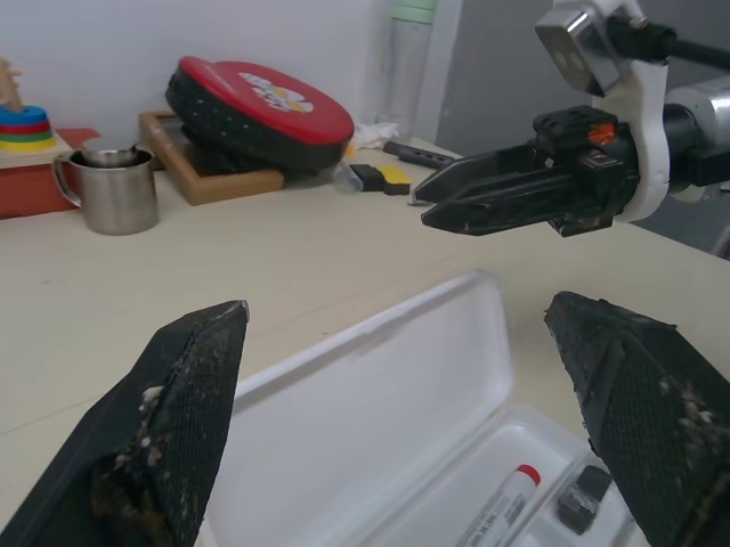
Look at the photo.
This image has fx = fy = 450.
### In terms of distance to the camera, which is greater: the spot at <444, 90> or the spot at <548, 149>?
spot at <444, 90>

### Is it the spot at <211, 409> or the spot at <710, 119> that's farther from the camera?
spot at <710, 119>

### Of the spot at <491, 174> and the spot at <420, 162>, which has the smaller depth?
spot at <491, 174>

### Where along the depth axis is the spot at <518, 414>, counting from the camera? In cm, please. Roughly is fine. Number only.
30

